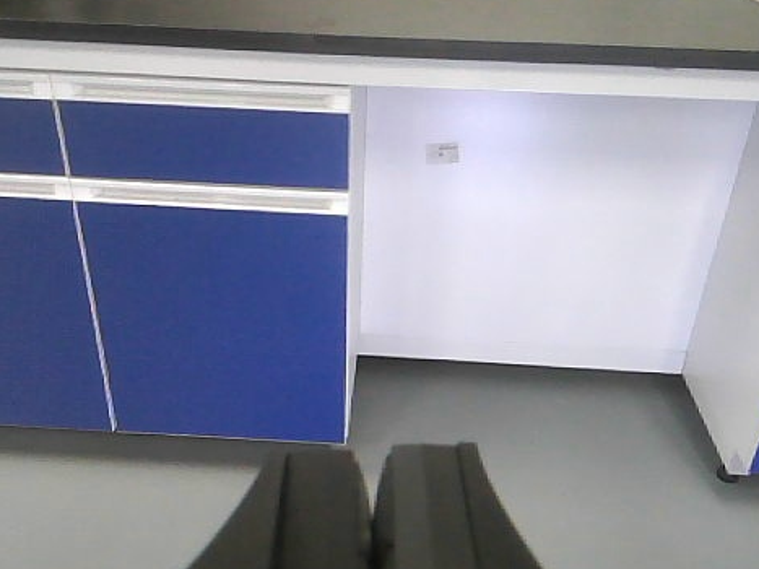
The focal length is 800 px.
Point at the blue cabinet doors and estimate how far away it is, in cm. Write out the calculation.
Pixel: (216, 316)
Edge pixels: (96, 318), (345, 328)
Span in the image = √((345 − 96)² + (328 − 318)²) = 249 px
Real span ≈ 38.0 cm
Distance from the camera = focal length × real span ÷ span in the image = 800 × 38.0 ÷ 249 = 122.1 cm
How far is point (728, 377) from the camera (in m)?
1.358
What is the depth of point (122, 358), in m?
1.263
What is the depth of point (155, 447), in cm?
139.2
